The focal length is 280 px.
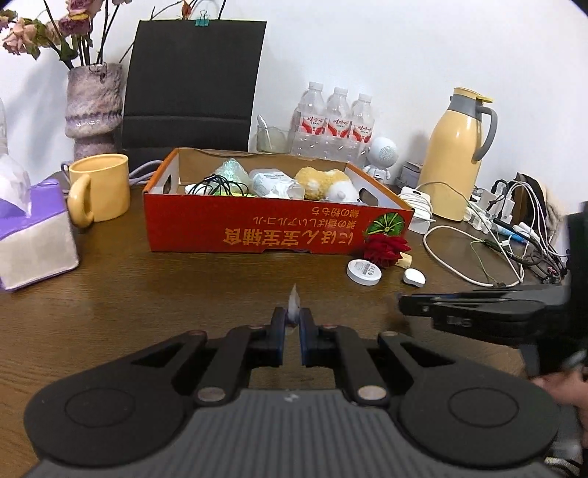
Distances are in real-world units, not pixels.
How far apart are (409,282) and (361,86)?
1.705 ft

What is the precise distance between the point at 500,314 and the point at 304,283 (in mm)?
193

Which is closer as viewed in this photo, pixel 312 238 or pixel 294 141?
pixel 312 238

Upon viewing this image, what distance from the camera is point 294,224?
30.2cm

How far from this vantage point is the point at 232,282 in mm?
267

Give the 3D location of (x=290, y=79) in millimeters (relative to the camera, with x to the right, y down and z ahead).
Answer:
(-4, -380, 545)

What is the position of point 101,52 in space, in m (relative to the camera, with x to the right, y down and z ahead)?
(-0.353, -0.359, 0.316)

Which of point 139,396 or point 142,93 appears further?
point 142,93

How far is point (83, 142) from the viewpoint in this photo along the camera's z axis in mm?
401

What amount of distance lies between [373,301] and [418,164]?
1.878 feet

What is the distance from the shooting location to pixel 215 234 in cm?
28.7

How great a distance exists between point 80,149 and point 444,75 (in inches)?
37.04

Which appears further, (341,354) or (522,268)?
(522,268)

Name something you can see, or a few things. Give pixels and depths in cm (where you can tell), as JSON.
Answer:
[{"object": "clear wrapper", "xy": [294, 298]}, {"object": "red box", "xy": [272, 232], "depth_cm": 30.3}]

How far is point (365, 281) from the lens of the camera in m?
0.294

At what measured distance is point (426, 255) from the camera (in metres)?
0.390

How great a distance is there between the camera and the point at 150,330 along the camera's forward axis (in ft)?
0.639

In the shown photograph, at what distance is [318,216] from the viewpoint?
0.998 feet
